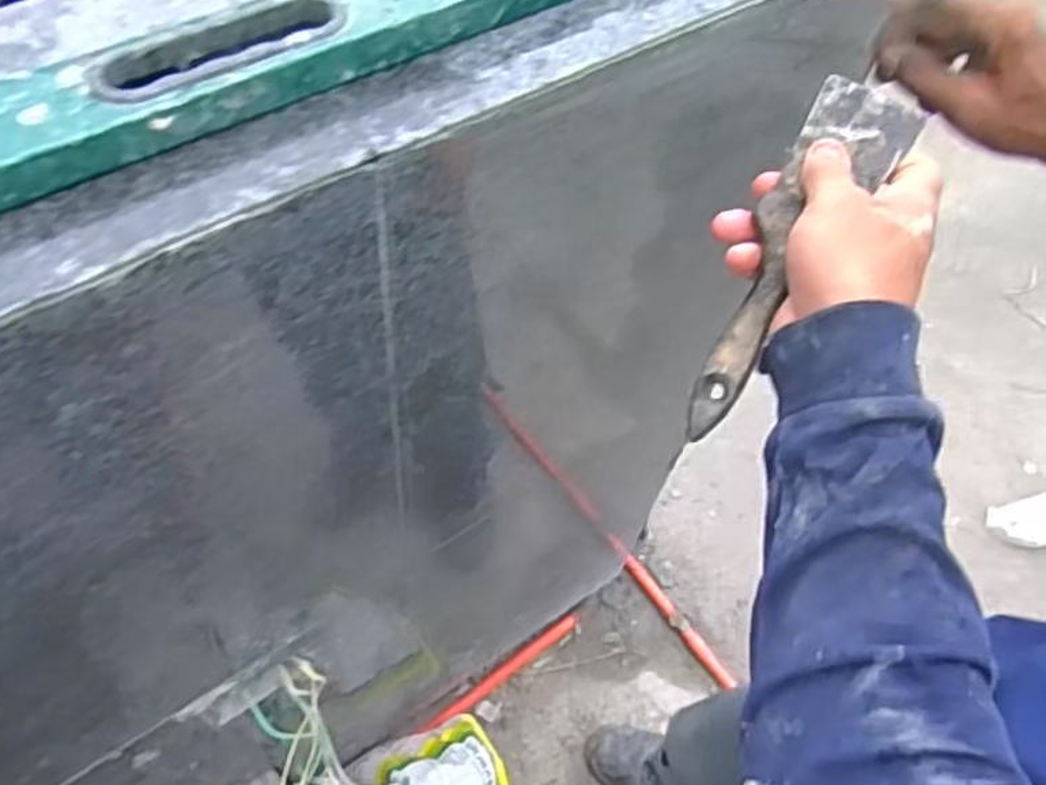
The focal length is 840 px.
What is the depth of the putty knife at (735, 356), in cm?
40.9
